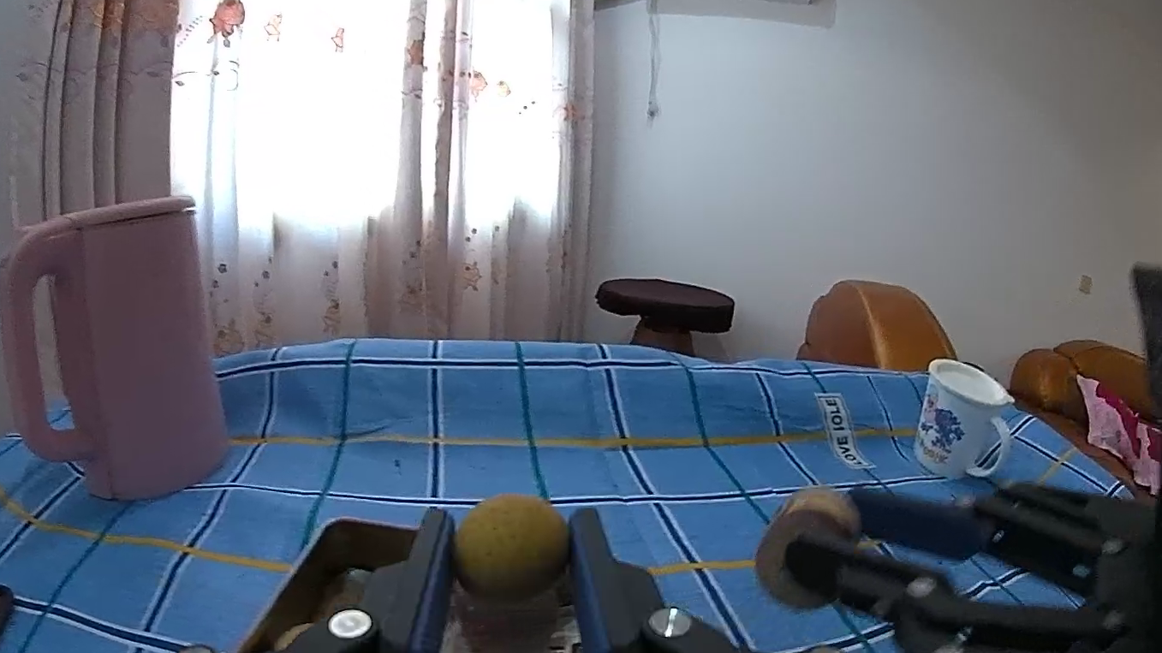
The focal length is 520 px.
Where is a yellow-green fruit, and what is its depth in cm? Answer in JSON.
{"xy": [513, 539], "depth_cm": 10.5}
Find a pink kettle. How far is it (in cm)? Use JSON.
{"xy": [122, 269], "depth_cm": 27.6}
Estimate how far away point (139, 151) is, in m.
0.703
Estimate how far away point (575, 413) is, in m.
0.446
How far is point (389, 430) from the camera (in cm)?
42.6
